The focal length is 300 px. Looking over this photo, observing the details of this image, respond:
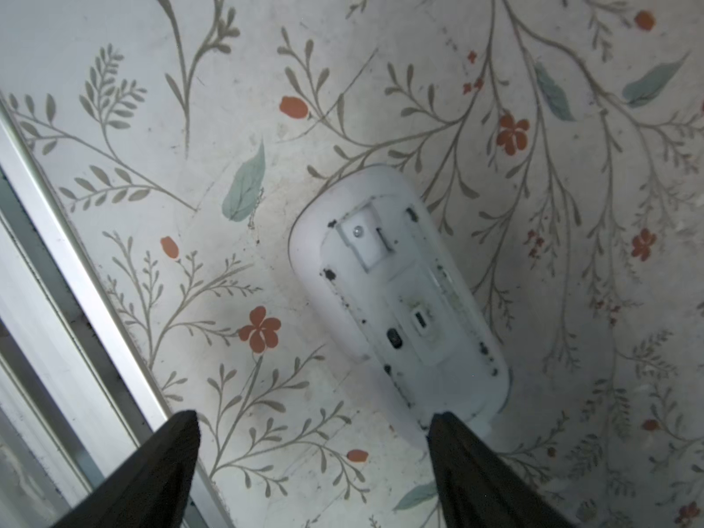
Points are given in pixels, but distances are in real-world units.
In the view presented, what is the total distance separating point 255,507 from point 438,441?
10.9 centimetres

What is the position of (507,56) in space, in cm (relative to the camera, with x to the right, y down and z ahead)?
(6.1, -7.8, 12.6)

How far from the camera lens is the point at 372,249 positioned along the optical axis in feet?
0.342

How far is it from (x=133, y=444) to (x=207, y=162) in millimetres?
122

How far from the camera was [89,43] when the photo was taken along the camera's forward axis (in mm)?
91

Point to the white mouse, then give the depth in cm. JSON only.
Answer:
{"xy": [399, 297], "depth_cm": 10.9}

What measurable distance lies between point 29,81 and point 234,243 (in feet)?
0.284

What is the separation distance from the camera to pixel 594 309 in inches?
6.43

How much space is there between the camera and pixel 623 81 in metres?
0.139

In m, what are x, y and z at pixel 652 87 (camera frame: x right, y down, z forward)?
(0.128, -0.071, 0.143)

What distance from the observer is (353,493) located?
0.516 feet

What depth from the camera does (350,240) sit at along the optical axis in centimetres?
10.2

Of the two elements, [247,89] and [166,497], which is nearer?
[166,497]

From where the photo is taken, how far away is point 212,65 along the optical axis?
101mm

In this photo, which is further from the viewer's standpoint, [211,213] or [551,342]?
[551,342]

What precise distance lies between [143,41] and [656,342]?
0.270 metres

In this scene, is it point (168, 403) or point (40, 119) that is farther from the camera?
point (168, 403)

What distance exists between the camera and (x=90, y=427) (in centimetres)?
11.9
